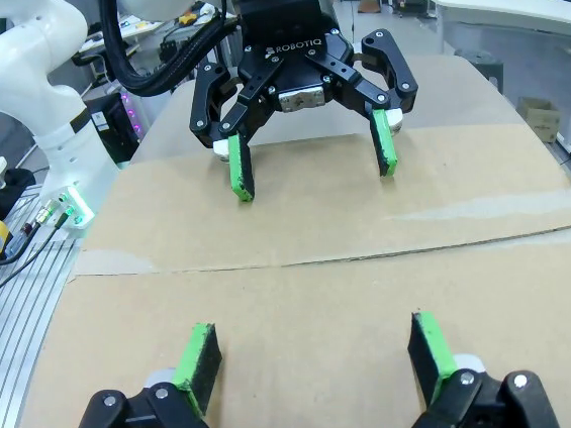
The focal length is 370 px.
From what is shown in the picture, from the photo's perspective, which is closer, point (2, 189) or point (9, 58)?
point (9, 58)

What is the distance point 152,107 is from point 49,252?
161.6 centimetres

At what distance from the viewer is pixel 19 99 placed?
0.435m

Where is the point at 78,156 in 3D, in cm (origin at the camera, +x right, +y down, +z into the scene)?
(-36.0, -10.0, 56.4)

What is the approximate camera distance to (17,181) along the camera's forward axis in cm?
104.7

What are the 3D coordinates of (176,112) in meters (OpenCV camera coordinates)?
(-0.191, -0.177, 0.607)

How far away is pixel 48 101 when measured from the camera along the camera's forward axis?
477 mm

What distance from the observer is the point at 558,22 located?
3.266 feet

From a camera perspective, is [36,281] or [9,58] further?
[36,281]

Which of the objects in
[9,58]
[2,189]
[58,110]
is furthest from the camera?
[2,189]

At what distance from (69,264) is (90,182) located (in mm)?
153

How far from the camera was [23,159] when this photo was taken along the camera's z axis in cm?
258.9

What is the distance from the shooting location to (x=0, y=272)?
0.573m

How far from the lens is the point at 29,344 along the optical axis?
453 millimetres

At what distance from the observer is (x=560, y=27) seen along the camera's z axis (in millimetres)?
1006

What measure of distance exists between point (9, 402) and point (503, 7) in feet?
5.713

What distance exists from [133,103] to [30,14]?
1647 millimetres

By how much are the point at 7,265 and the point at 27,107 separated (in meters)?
0.335

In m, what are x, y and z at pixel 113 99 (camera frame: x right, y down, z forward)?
(-0.928, -0.618, 1.768)

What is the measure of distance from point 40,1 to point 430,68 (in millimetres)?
687

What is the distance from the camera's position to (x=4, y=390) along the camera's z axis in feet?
1.285

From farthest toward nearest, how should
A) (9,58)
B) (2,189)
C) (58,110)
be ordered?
(2,189) > (58,110) > (9,58)
